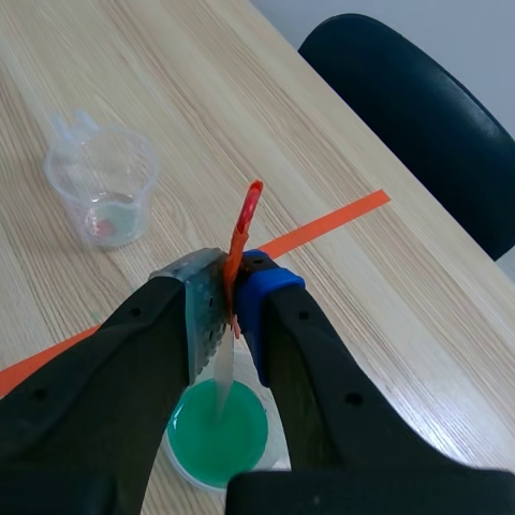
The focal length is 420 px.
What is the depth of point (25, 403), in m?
0.063
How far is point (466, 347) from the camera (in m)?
0.456
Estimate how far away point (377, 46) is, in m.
0.610
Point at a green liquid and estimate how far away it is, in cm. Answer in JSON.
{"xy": [216, 445], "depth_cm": 34.1}
